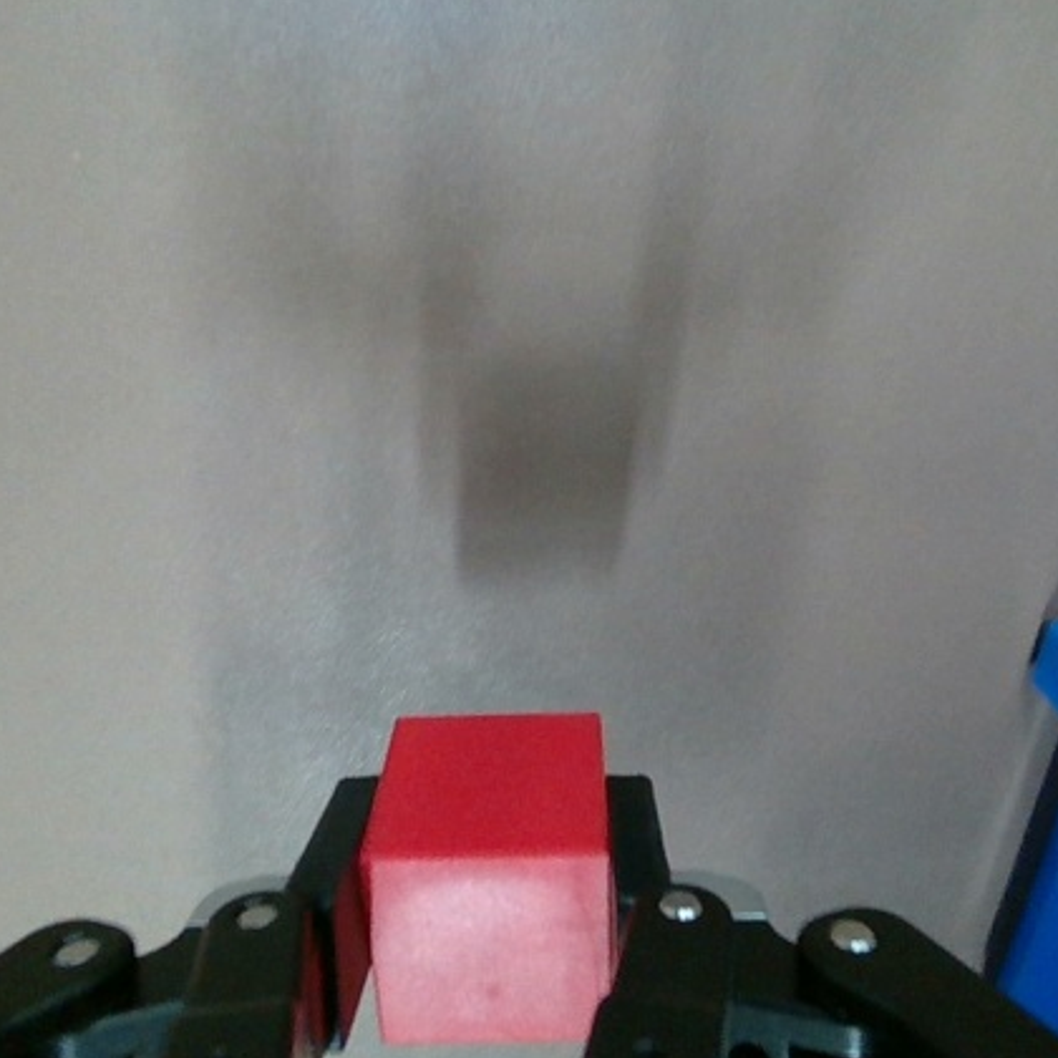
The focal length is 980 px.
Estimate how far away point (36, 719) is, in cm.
22.4
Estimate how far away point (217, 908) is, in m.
0.12
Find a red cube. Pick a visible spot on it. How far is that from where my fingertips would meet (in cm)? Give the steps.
Where the fingertips would meet: at (493, 828), depth ~ 16.4 cm
Red cube: at (487, 870), depth ~ 13.3 cm
Forward = object depth - fingertip depth = 13.3 - 16.4 = -3.1 cm
Right of the fingertips ~ 0.1 cm
Down from the fingertips ~ -0.5 cm
Straight-line distance = sqrt(forward**2 + right**2 + down**2) = sqrt((-3.1)**2 + 0.1**2 + (-0.5)**2) = 3.1 cm
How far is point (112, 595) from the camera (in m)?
0.22
